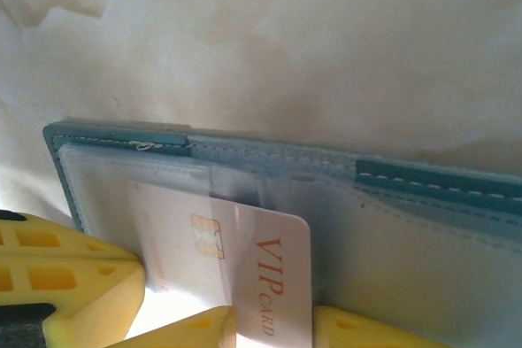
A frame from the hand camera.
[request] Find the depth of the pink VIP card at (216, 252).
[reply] 88 mm.
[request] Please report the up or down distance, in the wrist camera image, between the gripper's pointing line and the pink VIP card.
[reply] Up 20 mm.
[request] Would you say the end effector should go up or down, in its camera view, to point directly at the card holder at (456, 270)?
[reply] Up.
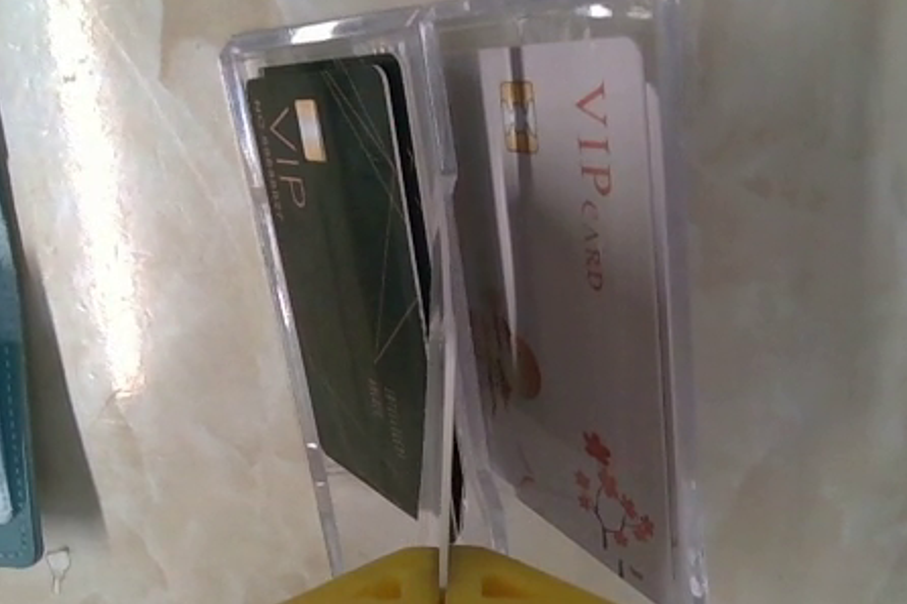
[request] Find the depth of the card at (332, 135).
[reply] 142 mm.
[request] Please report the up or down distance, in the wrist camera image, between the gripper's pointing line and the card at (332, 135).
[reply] Up 35 mm.
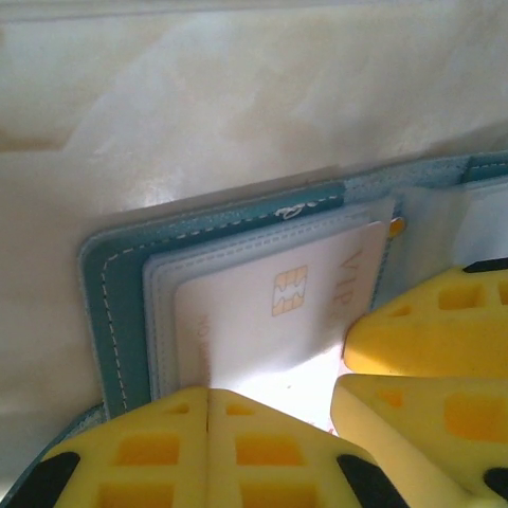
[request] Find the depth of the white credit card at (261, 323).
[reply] 93 mm.
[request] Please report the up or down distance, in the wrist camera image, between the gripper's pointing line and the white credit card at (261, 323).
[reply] Up 18 mm.
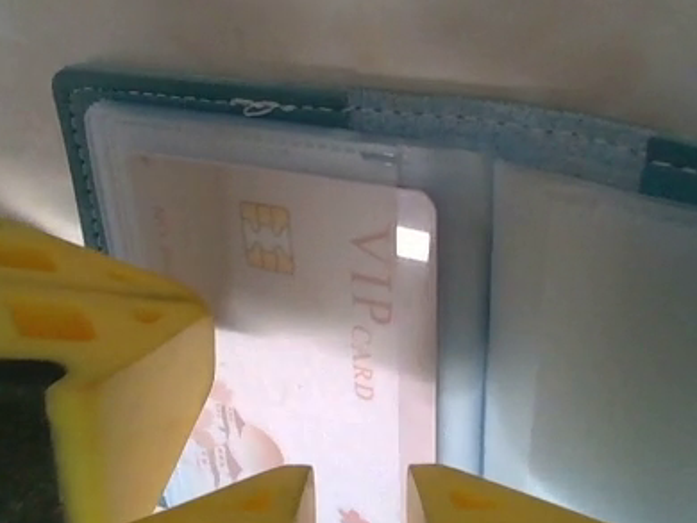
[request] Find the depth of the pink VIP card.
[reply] 108 mm.
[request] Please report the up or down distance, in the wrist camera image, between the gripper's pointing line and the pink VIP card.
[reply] Up 20 mm.
